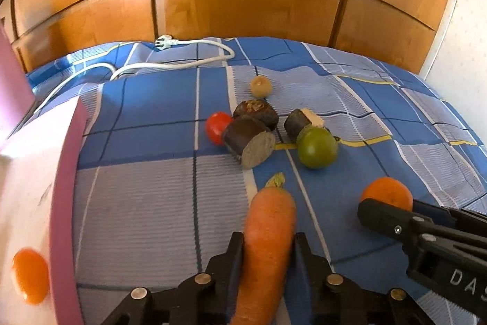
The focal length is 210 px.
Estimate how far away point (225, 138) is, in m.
0.157
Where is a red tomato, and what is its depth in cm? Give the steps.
Pixel: (218, 127)
Edges: (212, 142), (221, 111)
Size in the image = √((221 - 212)² + (142 - 111)²) = 32 px
Physical size ≈ 2.7 cm
Depth = focal length · physical size / size in the image = 210 · 2.7 / 32 = 17.7 cm
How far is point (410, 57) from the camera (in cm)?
46.8
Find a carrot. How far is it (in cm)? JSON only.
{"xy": [265, 252], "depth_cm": 10.3}
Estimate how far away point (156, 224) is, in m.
0.126
